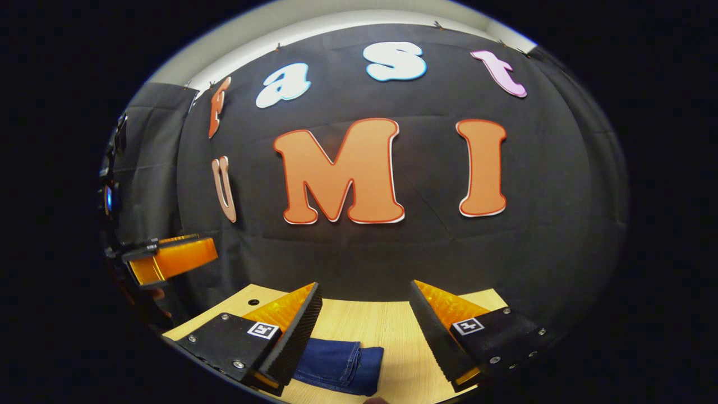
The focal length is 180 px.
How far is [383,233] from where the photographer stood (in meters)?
0.496

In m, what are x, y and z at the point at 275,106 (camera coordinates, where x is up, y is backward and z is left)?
(0.374, -0.456, 0.280)

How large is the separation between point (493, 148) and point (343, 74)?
1.622ft

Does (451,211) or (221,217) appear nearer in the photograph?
(451,211)

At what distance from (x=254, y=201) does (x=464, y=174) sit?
0.669 m

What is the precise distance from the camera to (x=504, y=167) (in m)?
0.384

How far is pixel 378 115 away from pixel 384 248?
0.422 m

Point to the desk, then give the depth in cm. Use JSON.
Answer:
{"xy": [387, 325], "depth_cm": 45.8}

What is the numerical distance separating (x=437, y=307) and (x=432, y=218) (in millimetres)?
399

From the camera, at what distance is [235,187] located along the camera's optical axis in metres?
0.559

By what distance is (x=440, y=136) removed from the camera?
1.298 ft

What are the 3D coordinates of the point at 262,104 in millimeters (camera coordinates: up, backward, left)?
(411, -463, 346)

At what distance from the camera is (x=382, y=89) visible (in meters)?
0.386

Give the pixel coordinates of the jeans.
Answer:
(339, 365)

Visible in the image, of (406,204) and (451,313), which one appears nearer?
(451,313)

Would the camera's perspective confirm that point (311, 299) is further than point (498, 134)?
No

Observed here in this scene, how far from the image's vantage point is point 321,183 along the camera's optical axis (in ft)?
1.572

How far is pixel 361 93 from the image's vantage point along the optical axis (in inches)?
15.73

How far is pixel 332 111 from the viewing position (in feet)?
1.403
